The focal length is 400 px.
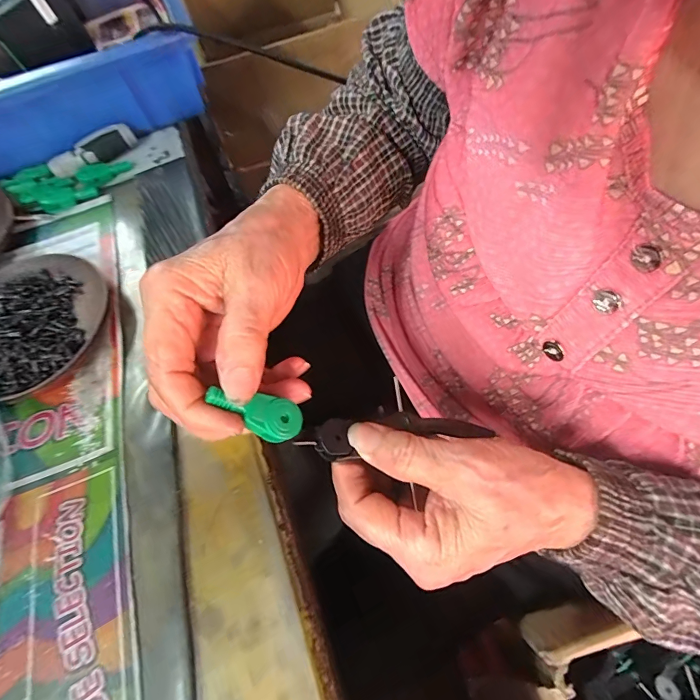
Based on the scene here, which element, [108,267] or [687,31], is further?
[108,267]

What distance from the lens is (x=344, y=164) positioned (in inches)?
10.35

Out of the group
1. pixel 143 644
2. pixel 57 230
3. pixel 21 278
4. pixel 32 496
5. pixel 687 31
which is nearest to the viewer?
pixel 687 31

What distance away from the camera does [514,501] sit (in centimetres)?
16.9

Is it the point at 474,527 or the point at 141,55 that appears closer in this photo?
the point at 474,527

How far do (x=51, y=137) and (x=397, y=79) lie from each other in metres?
0.312

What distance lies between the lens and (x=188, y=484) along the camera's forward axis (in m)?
0.222

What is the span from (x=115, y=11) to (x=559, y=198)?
617 millimetres

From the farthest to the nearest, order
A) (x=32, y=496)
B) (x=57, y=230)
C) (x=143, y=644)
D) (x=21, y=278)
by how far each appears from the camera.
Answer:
(x=57, y=230) > (x=21, y=278) > (x=32, y=496) > (x=143, y=644)

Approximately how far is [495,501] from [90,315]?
286 mm

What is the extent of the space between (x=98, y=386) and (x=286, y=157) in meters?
0.195

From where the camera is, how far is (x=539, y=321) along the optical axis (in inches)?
8.42

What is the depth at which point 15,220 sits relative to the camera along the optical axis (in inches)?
13.66

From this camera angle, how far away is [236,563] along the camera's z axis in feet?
0.667

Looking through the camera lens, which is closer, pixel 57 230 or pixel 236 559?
pixel 236 559

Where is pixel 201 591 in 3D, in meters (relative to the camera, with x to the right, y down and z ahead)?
(-0.074, 0.120, 0.198)

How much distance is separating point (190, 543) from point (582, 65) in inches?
11.06

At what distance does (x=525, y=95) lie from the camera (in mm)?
174

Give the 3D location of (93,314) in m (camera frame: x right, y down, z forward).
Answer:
(-0.182, -0.025, 0.284)

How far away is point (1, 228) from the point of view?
0.340 meters

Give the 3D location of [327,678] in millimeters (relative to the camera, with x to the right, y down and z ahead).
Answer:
(-10, 151, 184)

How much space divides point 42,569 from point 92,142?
0.349 m

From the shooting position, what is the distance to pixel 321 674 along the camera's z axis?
18.4 centimetres
